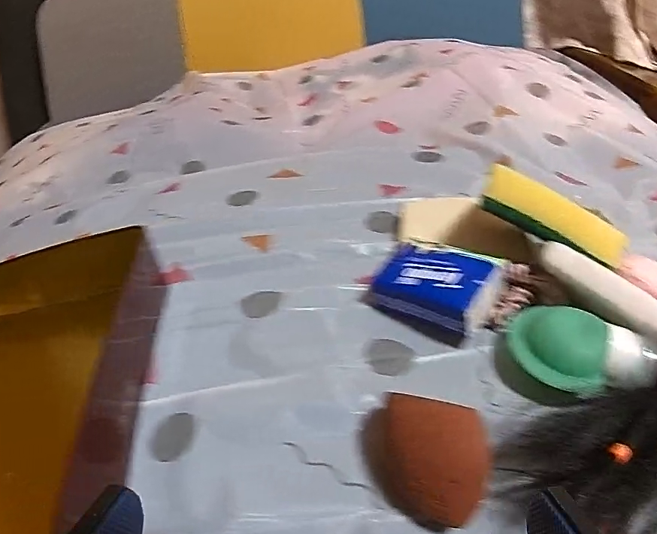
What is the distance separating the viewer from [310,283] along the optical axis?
0.329 meters

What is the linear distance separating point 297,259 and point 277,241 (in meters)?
0.032

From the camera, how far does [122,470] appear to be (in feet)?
0.683

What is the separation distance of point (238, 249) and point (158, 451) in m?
0.186

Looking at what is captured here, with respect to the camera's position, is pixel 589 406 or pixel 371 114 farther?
pixel 371 114

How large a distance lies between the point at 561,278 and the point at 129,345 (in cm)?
26.6

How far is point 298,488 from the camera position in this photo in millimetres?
204

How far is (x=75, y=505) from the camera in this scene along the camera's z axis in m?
0.156

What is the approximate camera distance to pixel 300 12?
885 millimetres

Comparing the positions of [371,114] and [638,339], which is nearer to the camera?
[638,339]

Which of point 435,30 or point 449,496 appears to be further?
point 435,30

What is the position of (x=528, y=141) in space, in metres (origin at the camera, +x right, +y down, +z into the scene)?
(0.229, -0.155, 0.492)

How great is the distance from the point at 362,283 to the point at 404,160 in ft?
0.686

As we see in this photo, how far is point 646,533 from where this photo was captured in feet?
0.447

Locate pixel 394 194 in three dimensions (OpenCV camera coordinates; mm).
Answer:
(60, -68, 425)

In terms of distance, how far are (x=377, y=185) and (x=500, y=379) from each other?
0.243 metres

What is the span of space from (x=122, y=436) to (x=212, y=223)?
23.1 centimetres

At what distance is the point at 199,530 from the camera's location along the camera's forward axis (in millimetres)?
187

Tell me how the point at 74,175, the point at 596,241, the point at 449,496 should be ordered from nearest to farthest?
1. the point at 449,496
2. the point at 596,241
3. the point at 74,175

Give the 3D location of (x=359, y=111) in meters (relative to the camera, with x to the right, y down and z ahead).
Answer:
(0.044, -0.229, 0.653)

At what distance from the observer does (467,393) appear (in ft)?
0.806

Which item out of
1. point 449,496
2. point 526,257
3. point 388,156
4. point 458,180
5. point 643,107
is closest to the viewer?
point 449,496

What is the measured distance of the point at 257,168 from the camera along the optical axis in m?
0.501
